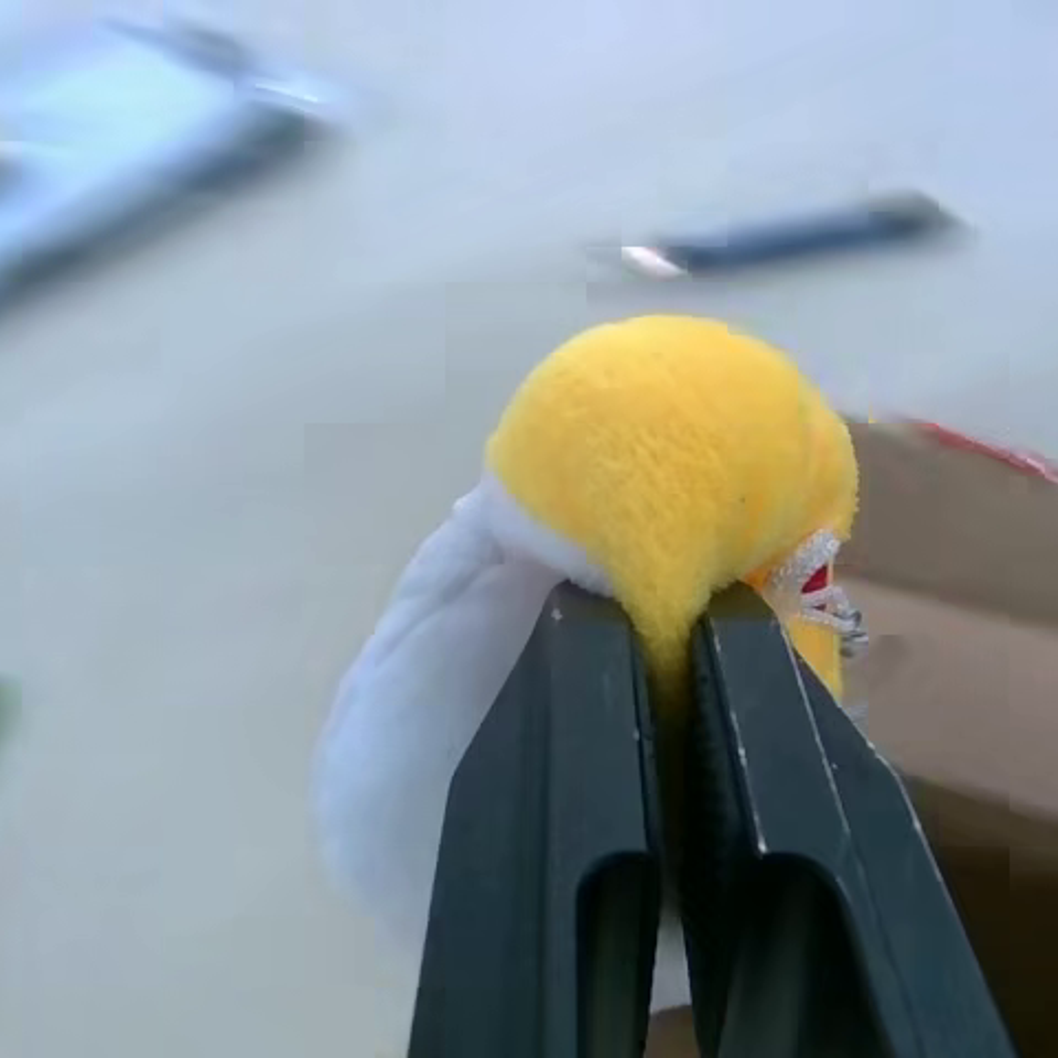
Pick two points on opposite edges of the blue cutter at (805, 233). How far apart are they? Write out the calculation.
True size ≈ 13.7 cm
Edge pixels: (623, 264), (945, 210)
Size in the image = √((945 − 623)² + (264 − 210)²) = 326 px
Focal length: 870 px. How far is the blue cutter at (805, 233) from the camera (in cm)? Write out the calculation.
Depth = focal length × true size ÷ size in the image = 870 × 13.7 ÷ 326 = 36.6 cm
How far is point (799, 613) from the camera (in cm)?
10.5
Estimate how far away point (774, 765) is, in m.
0.064
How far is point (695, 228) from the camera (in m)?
0.380
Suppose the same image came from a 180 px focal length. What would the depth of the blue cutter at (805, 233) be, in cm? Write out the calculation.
Depth = focal length × true size ÷ size in the image = 180 × 13.7 ÷ 326 = 7.6 cm
